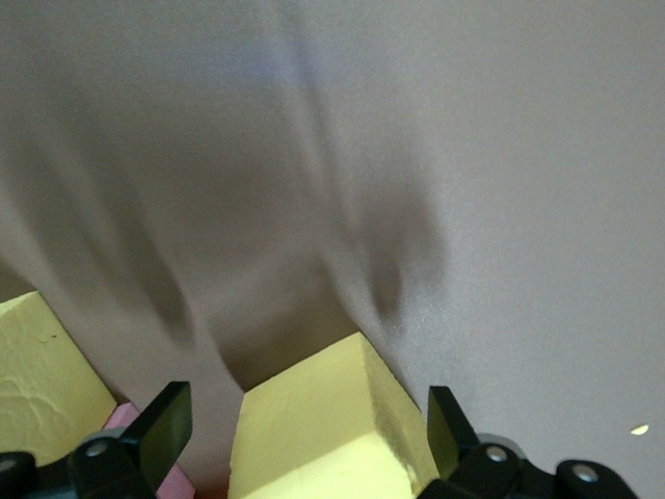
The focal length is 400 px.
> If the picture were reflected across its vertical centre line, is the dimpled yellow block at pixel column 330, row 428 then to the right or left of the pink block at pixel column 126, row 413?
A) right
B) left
B
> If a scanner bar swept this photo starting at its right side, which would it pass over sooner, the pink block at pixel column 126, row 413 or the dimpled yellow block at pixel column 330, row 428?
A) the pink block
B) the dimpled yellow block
B
